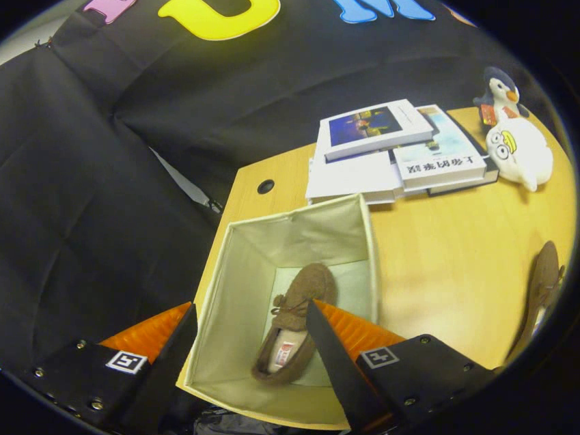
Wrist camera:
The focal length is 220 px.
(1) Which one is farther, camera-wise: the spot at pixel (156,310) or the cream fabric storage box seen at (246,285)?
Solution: The spot at pixel (156,310) is deeper.
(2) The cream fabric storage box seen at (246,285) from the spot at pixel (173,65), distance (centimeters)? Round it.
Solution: Around 73 cm.
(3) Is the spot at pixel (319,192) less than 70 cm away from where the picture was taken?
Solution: yes
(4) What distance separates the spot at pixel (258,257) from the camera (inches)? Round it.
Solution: Maybe 14 in.
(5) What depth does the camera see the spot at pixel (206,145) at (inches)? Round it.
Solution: Depth: 29 in.
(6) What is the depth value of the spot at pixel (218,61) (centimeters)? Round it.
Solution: Around 47 cm.
